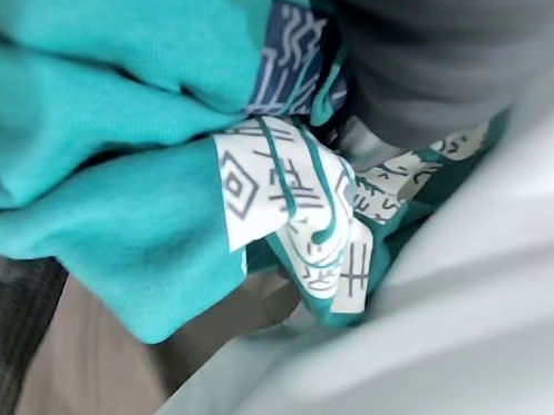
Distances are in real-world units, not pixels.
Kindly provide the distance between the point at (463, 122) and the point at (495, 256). The distance is about 5.0 centimeters.
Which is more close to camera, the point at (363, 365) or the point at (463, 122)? That would be the point at (463, 122).
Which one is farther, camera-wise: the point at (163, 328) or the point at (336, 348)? The point at (336, 348) is further.
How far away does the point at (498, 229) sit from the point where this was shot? About 10.4 centimeters from the camera.
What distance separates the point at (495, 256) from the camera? That's 10.4 centimeters.
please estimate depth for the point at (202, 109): 6.8 centimeters, roughly.
